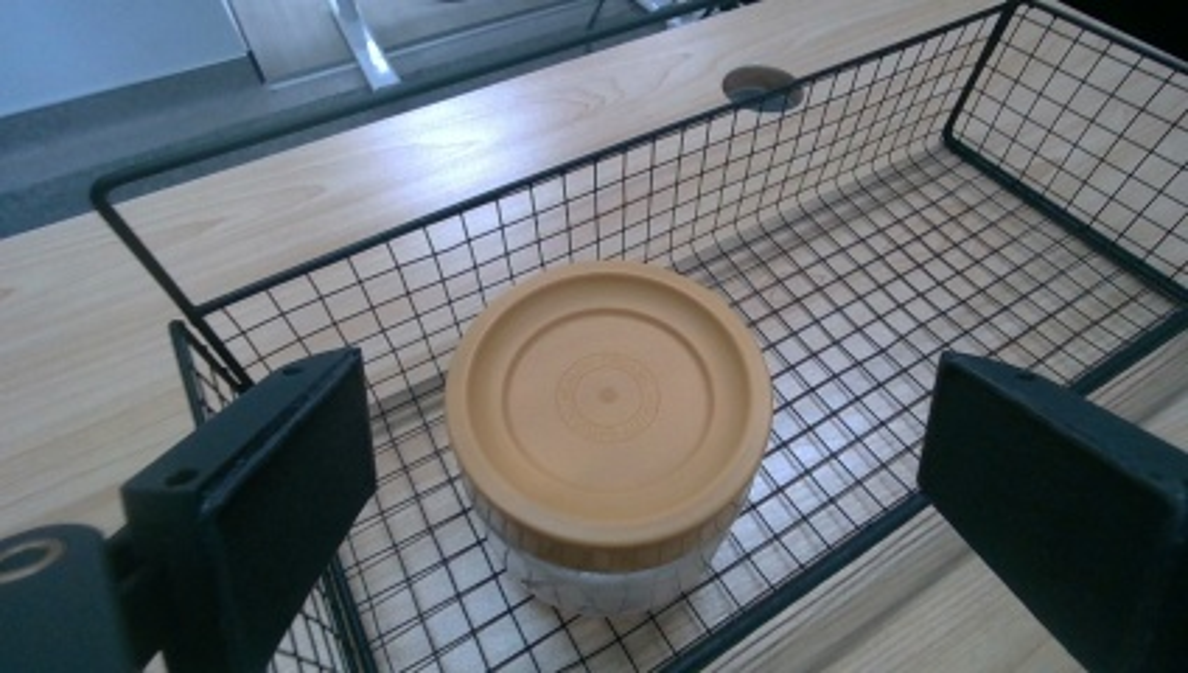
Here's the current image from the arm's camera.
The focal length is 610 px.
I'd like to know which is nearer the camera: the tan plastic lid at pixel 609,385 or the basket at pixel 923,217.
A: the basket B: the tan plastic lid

B

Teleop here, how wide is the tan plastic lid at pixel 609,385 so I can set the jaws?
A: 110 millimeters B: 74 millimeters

B

